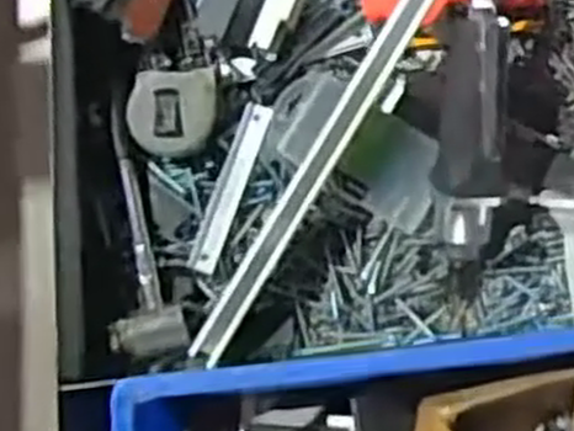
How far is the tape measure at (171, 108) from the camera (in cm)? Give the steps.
Opposite edges: (124, 114), (218, 114)
True span ≈ 7.0 cm
Span in pixels = 218 - 124 = 94 px
Focal length ≈ 970 px
Depth = focal length * true span / span in pixels = 970 * 7.0 / 94 = 72.2 cm
